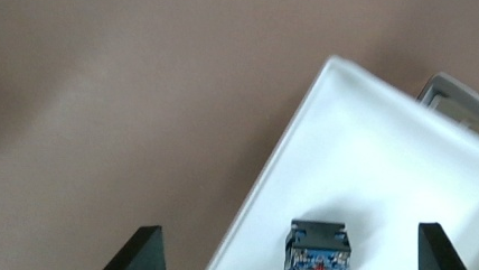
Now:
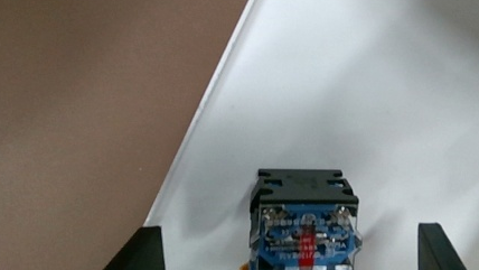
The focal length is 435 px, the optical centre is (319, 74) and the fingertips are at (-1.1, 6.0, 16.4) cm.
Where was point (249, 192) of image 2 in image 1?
[285, 234]
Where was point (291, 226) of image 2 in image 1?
[309, 262]
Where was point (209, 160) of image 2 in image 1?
[263, 214]
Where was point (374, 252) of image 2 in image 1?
out of view
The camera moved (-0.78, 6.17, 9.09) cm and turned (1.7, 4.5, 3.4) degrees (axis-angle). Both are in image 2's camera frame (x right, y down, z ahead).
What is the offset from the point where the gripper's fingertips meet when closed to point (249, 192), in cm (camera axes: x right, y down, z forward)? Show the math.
Match in image 1: (285, 234)
Lens distortion: small
With the camera's turn undone = (285, 234) rotated by (-1.7, -4.5, -3.4) degrees = (260, 253)
Shift in y = 253 - 192 = 61 px
Pixels from centre = 253 - 74 = 179 px
Depth = (focal length * move down - pixels from centre * move ahead) / shift = (435 * 6.17 - 179 * 9.09) / 61 = (2683.95 - 1627.11) / 61 = 1056.84 / 61 = 17.3 cm
Right of the camera = (x - centre x) * depth / focal length = (249 - 319) * 17.3 / 435 = -2.8 cm
Down from the camera = (y - centre y) * depth / focal length = (192 - 74) * 17.3 / 435 = 4.7 cm
Offset = (right, down, depth) - fingertips = (-2.8, 4.7, 17.3) - (-1.1, 6.0, 16.4) = (-1.7, -1.3, 0.9) cm
Would the fingertips close on that exact spot? maybe
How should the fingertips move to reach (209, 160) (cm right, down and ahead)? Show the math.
Match in image 1: (263, 214)
Lens distortion: small
With the camera's turn undone = (263, 214) rotated by (-1.7, -4.5, -3.4) degrees = (236, 234)
Shift in y = 234 - 160 = 74 px
Pixels from centre = 234 - 74 = 160 px
Depth = (focal length * move down - pixels from centre * move ahead) / shift = (435 * 6.17 - 160 * 9.09) / 74 = (2683.95 - 1454.4) / 74 = 1229.55 / 74 = 16.6 cm
Right of the camera = (x - centre x) * depth / focal length = (209 - 319) * 16.6 / 435 = -4.2 cm
Down from the camera = (y - centre y) * depth / focal length = (160 - 74) * 16.6 / 435 = 3.3 cm
Offset = (right, down, depth) - fingertips = (-4.2, 3.3, 16.6) - (-1.1, 6.0, 16.4) = (-3.1, -2.7, 0.2) cm
Would the fingertips close on that exact spot? no
